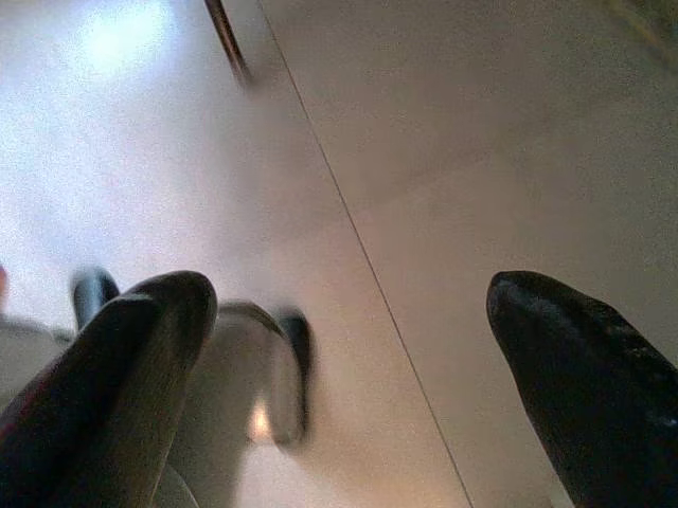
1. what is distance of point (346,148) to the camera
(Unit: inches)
24.3 in.
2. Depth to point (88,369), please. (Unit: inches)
2.4 in.
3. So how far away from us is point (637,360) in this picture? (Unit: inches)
2.5 in.
